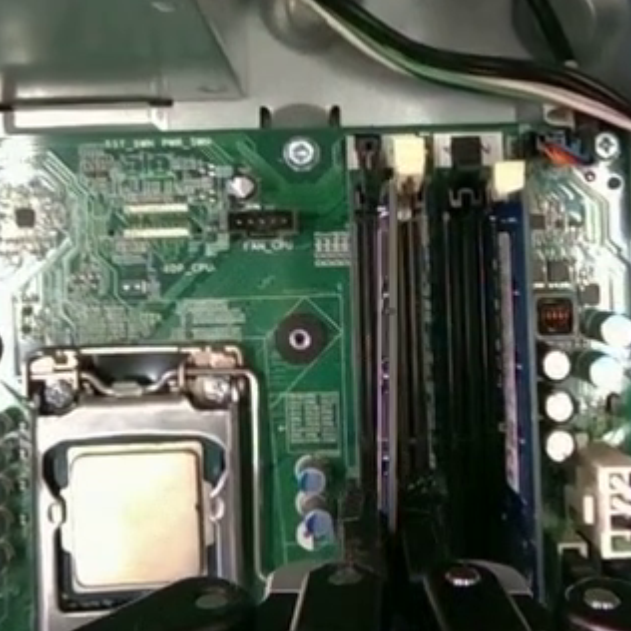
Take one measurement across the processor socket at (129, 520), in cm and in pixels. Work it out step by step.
Actual span ~ 3.2 cm
Edge pixels: (64, 520), (208, 520)
Span in the image = 208 - 64 = 144 px
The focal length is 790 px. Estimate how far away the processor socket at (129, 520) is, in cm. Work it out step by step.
Distance = focal length * actual span / span in the image = 790 * 3.2 / 144 = 17.6 cm
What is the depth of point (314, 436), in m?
0.184
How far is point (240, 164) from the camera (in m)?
0.188
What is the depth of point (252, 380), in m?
0.183
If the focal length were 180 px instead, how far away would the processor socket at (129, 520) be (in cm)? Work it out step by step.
Distance = focal length * actual span / span in the image = 180 * 3.2 / 144 = 4.0 cm
